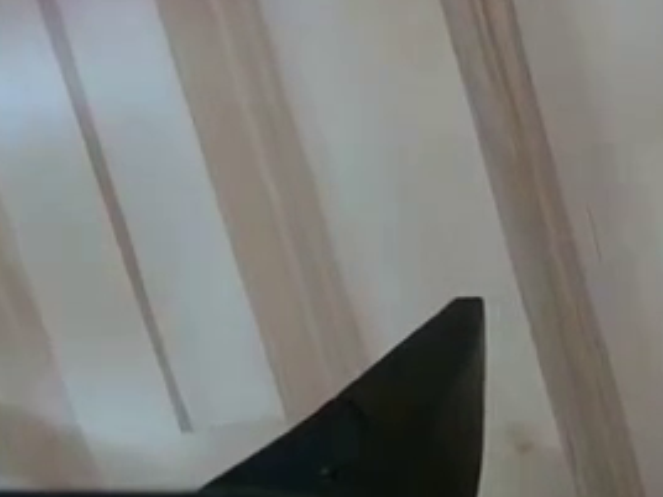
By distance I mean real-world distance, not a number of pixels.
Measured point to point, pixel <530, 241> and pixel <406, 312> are 44 mm apart.
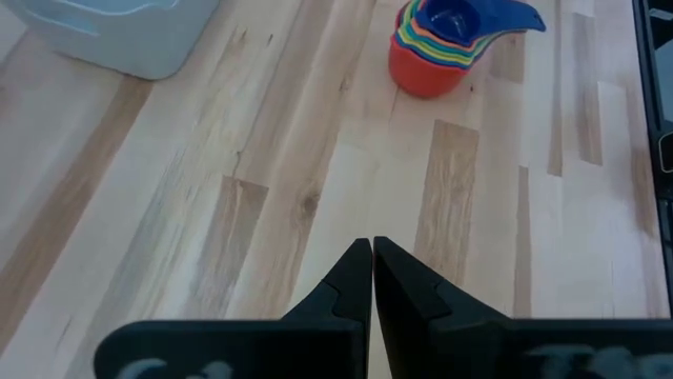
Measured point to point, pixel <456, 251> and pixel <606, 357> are 263 mm apart.
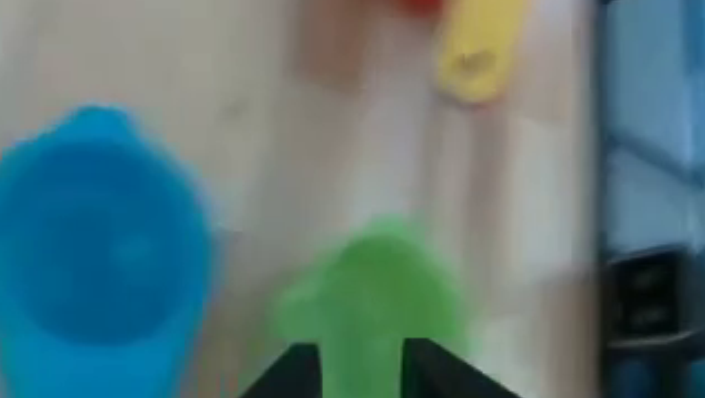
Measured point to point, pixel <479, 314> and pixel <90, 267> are 166 mm apart.
